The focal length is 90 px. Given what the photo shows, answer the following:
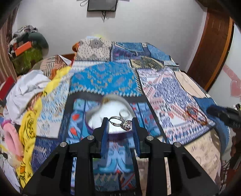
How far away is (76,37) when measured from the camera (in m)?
1.087

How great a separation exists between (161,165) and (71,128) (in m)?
0.177

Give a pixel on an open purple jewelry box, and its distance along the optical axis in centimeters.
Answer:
[100, 116], 17.9 centimeters

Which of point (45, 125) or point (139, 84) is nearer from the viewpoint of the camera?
point (45, 125)

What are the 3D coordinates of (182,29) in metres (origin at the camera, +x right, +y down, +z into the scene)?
(1.184, -1.310, 1.109)

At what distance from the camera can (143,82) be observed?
0.311 meters

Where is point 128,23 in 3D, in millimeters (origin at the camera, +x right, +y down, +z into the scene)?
(110, -1115, 1070)

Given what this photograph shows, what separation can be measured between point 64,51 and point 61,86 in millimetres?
1407

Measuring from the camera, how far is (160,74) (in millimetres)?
327

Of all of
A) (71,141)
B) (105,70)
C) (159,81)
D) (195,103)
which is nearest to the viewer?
(71,141)

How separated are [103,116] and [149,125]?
0.094m

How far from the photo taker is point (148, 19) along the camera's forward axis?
1032mm

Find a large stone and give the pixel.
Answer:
(127, 125)

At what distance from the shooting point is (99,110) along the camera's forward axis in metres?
0.187

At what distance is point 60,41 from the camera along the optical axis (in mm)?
1035

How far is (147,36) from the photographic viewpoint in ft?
4.111

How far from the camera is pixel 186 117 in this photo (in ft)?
0.576

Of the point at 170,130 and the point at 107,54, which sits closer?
the point at 170,130

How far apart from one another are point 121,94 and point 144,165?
0.629ft
